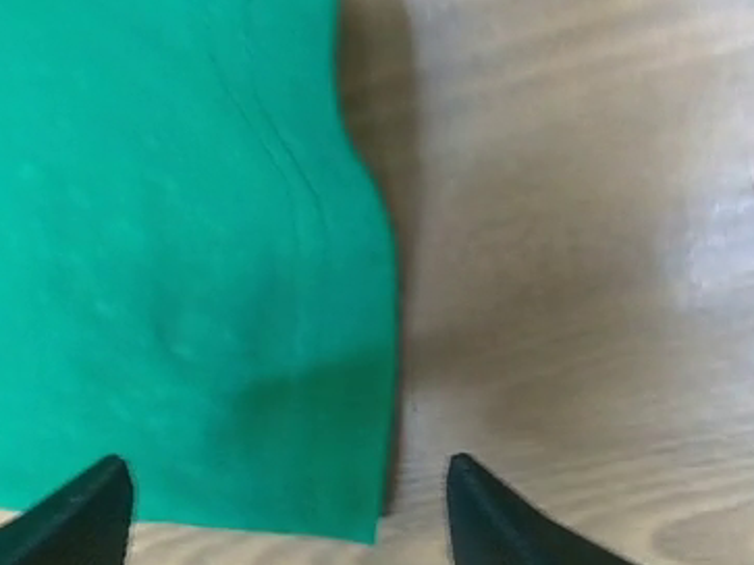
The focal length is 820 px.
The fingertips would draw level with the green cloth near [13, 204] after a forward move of 6 cm.
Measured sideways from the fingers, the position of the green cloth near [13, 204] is 6 cm left.
